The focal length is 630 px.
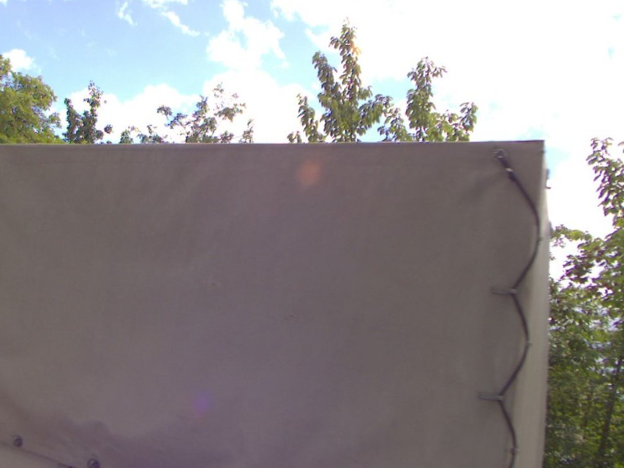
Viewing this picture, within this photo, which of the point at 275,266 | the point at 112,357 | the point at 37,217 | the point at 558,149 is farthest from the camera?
the point at 37,217

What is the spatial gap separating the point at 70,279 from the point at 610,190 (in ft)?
20.8

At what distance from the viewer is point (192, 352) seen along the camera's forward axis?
7.26 feet

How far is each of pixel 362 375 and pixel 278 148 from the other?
823 millimetres

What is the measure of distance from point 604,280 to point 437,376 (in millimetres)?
5663

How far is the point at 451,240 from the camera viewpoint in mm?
1985

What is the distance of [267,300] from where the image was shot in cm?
214

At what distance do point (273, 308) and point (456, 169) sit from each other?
2.35 ft

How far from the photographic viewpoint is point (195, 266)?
2.29 m

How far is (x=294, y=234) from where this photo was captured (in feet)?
7.07

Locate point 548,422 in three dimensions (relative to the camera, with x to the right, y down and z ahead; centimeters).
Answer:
(100, 78, 277)

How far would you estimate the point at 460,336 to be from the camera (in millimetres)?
1915

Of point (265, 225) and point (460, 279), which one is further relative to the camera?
point (265, 225)

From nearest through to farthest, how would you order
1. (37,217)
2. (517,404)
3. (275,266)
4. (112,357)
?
(517,404) → (275,266) → (112,357) → (37,217)

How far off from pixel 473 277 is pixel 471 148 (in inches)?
15.3

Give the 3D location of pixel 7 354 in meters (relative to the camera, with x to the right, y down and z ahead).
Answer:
(-1.30, 0.49, 2.51)

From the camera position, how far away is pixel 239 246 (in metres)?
2.23

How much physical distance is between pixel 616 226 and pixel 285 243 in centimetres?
612

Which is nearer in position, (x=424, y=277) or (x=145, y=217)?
(x=424, y=277)

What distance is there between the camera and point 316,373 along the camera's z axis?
2024 millimetres

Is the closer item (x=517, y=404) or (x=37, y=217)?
(x=517, y=404)

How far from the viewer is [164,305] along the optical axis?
7.58 ft

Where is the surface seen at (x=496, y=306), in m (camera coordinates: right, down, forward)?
(0.53, 0.21, 1.91)
